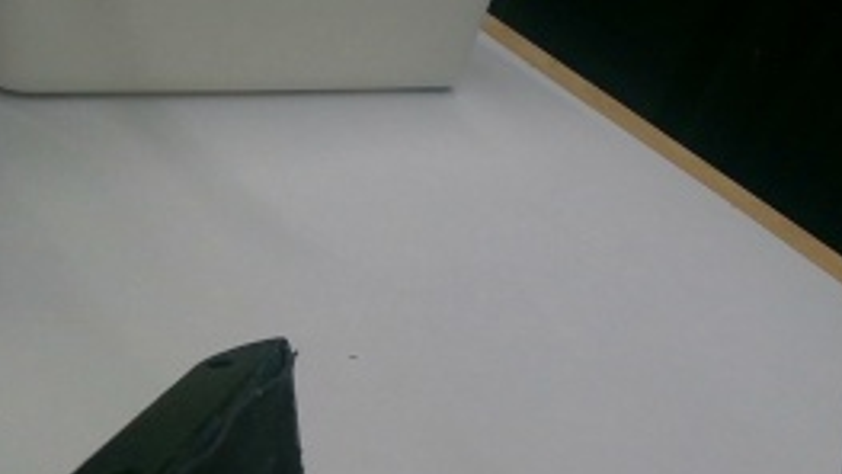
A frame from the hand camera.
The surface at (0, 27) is 3.0 cm above the work surface.
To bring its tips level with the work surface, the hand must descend 10.3 cm.
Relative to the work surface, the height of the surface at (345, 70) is 1.7 cm.
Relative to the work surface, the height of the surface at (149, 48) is 2.6 cm.
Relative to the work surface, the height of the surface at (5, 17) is 3.5 cm.
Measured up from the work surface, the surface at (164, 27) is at 3.6 cm.
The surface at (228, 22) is 4.0 cm above the work surface.
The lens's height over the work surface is 17.2 cm.
